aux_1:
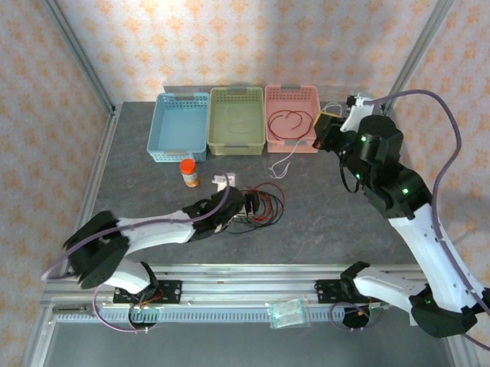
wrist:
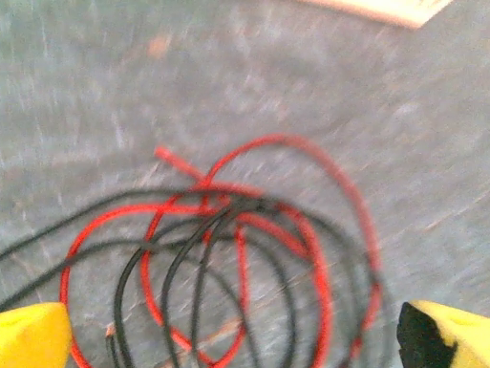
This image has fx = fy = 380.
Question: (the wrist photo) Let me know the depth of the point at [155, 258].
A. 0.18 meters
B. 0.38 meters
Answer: A

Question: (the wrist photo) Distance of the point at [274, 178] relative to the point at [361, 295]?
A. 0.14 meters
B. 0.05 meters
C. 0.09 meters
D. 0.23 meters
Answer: C

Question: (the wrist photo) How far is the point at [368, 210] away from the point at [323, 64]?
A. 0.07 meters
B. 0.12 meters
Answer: B

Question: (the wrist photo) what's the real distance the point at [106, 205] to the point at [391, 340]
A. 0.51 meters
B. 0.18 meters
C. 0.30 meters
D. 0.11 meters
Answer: B

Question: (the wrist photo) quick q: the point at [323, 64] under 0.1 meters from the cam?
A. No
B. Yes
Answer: A

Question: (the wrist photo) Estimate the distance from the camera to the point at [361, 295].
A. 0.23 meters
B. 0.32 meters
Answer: A

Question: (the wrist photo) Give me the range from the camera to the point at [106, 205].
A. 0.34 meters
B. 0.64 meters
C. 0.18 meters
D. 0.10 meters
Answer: C

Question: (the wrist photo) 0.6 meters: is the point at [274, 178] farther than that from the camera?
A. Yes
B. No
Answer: B

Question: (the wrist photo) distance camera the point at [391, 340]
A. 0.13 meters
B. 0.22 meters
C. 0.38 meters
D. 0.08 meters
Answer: B

